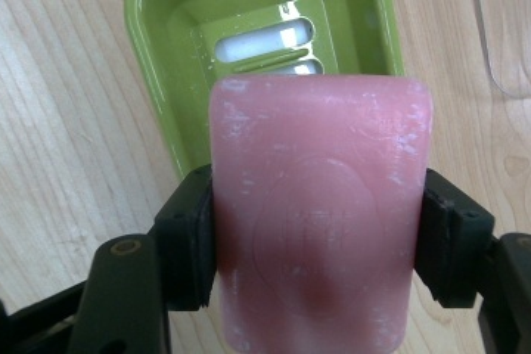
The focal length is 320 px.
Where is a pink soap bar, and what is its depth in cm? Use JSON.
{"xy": [320, 136], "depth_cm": 6.9}
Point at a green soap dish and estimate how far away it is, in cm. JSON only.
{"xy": [201, 40], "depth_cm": 12.4}
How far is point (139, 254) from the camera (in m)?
0.065
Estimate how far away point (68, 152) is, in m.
0.142
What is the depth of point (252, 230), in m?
0.075
